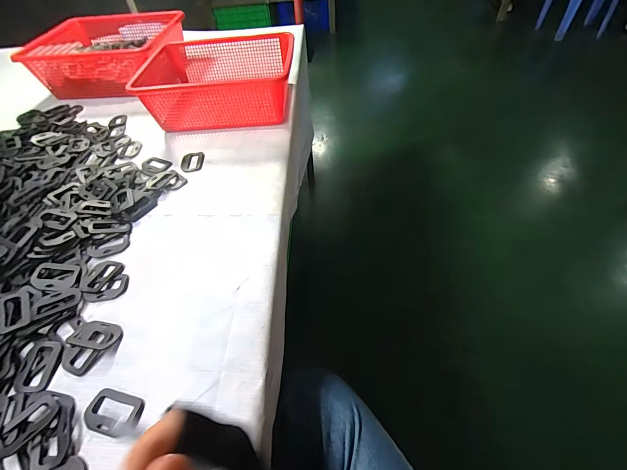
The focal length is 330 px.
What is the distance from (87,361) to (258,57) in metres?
0.98

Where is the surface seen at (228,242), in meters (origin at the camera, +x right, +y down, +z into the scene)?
(-0.139, 0.012, 0.536)

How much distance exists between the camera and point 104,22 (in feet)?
3.70

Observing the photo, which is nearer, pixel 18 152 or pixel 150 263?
pixel 150 263

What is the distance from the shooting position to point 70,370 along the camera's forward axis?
404mm

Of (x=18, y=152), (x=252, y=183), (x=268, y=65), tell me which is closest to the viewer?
(x=252, y=183)

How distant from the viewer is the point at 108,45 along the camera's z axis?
1126mm

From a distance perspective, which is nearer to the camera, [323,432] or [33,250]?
[323,432]

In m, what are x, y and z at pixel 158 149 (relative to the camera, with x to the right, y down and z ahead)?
(-0.355, -0.196, 0.745)

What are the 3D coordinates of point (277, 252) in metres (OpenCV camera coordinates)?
(-0.056, 0.027, 0.514)

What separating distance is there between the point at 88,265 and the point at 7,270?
0.11 meters

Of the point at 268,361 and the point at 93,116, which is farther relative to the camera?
the point at 93,116

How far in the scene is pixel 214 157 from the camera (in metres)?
0.70

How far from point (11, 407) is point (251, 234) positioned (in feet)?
1.17

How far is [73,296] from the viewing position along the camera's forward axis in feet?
1.55

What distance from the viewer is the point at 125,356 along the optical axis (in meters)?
0.42

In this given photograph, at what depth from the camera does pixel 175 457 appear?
0.15 metres

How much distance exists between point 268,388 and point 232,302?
12.6cm

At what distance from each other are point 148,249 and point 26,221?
22.4 cm

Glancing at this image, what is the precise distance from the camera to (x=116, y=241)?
553mm

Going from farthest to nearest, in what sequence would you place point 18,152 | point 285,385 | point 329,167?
1. point 329,167
2. point 18,152
3. point 285,385

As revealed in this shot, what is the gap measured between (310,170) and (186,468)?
1.62 metres

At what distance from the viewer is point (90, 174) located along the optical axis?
68.9 centimetres
